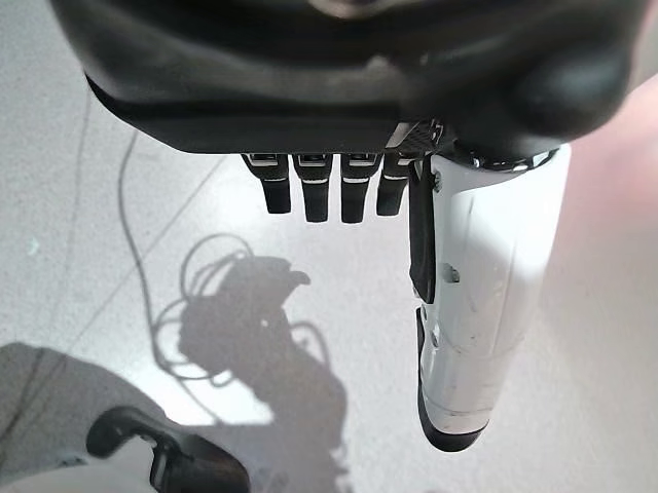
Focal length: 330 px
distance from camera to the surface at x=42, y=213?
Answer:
13.1 inches
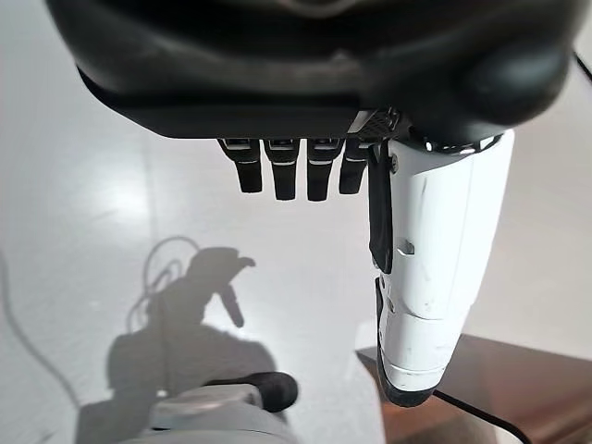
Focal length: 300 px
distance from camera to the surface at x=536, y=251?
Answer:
34.7 inches
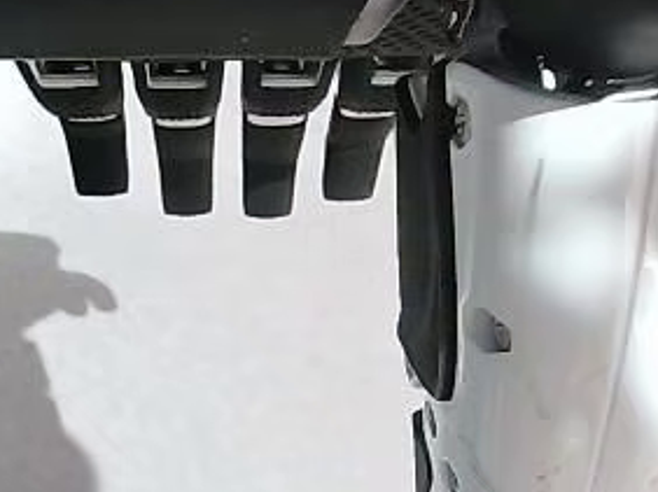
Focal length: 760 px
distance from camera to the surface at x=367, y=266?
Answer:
20.9 inches
